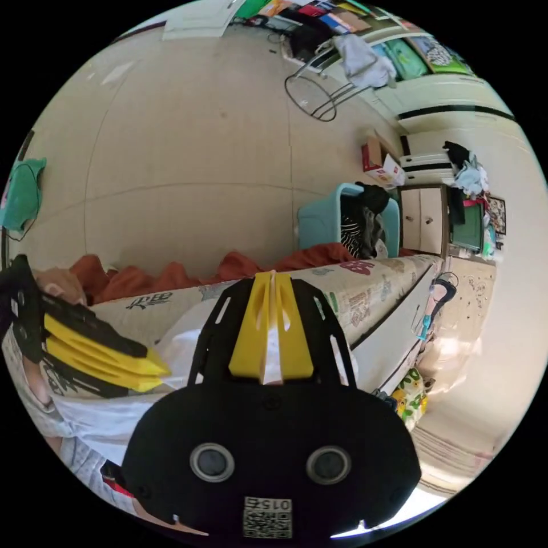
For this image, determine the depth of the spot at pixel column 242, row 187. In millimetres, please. 623
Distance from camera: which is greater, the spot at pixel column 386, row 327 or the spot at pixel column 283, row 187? spot at pixel column 283, row 187
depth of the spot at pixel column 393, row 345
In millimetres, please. 515
